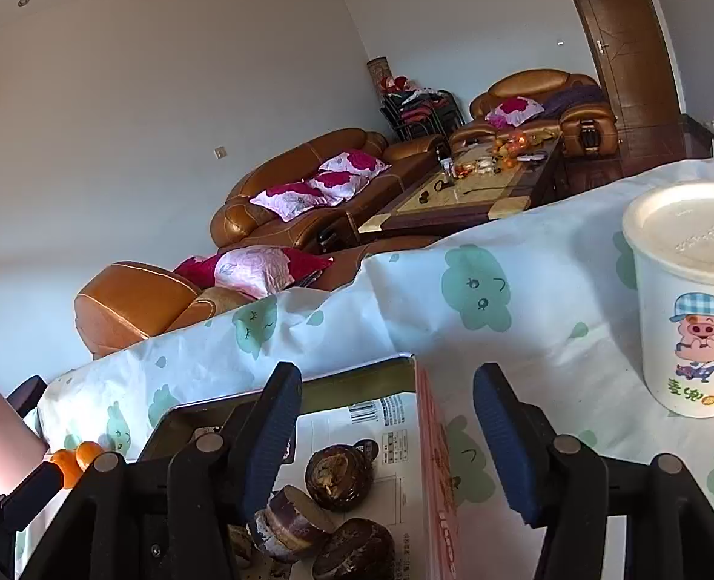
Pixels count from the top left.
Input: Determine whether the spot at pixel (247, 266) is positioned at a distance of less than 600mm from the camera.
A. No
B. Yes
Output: A
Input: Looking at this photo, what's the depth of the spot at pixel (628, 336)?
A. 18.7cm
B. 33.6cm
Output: A
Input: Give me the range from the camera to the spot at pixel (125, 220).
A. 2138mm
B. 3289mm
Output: A
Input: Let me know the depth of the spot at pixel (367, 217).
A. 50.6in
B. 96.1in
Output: B
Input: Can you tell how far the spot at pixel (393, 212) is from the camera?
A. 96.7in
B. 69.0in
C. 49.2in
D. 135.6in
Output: B
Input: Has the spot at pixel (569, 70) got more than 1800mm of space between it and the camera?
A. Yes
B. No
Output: A
